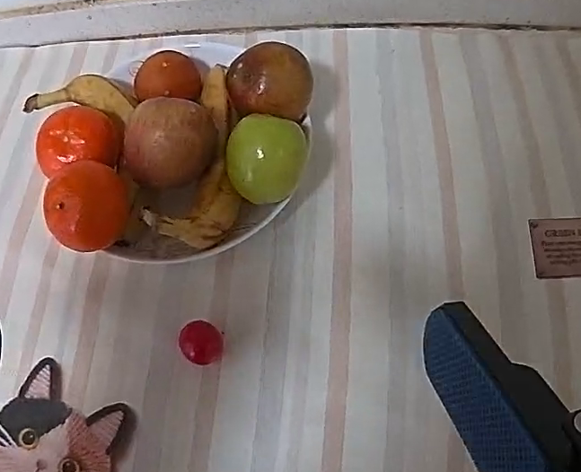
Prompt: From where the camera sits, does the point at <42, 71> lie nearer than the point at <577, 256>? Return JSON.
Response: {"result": false}

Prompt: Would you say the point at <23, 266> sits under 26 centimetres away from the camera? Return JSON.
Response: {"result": false}

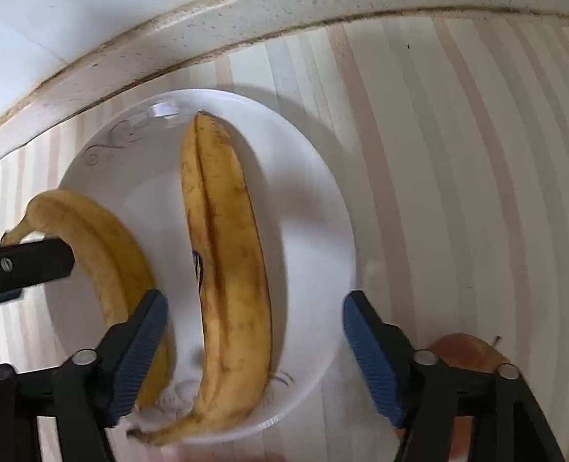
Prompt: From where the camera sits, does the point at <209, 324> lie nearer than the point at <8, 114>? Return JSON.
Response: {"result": true}

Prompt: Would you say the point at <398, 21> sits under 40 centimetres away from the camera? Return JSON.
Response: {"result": true}

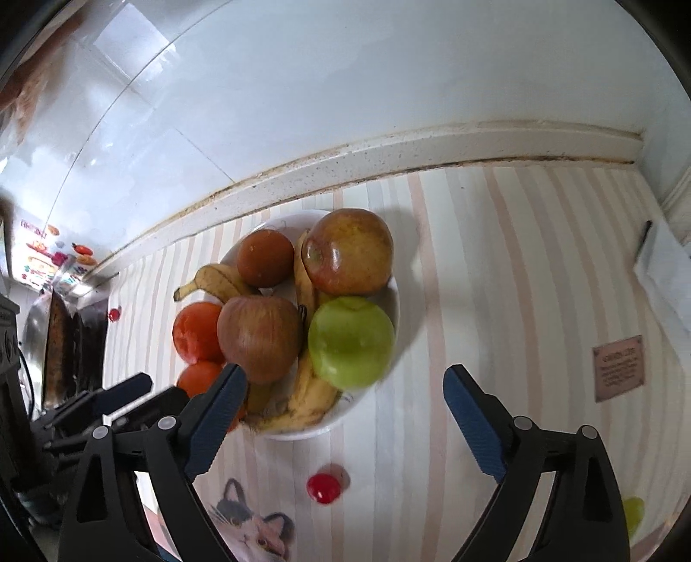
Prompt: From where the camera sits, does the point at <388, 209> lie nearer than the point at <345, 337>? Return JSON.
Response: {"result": false}

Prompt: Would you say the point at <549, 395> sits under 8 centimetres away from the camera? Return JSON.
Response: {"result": false}

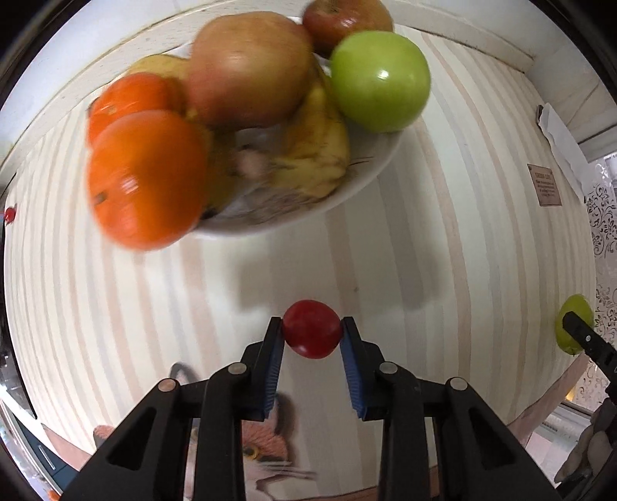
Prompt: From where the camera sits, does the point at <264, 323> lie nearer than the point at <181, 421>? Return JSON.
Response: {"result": false}

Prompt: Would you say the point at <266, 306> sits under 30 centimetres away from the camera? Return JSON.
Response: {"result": true}

